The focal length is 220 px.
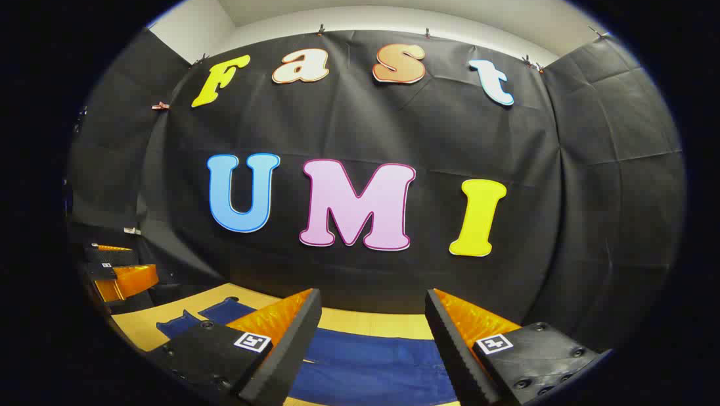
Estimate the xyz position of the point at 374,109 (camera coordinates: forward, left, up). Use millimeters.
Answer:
(615, -43, 339)

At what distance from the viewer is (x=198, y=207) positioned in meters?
0.628

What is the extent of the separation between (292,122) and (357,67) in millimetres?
346

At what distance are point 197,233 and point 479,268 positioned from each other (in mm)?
1050

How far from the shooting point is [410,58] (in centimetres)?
62.1

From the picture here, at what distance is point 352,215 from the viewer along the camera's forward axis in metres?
0.605

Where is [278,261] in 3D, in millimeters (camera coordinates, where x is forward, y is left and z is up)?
(644, 272, -221)

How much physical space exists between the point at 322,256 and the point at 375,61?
0.818m

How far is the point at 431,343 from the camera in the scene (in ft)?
1.517

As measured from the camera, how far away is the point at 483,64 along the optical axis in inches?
23.14

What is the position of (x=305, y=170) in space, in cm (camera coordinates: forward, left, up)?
(61.5, 16.4, 11.2)

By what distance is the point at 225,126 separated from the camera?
0.624 m

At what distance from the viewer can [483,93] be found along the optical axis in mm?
581

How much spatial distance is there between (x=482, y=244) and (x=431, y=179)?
11.87 inches

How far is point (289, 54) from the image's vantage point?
0.658m

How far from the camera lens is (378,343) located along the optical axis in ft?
1.535

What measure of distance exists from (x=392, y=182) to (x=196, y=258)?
82.6cm

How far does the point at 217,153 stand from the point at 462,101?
898 mm
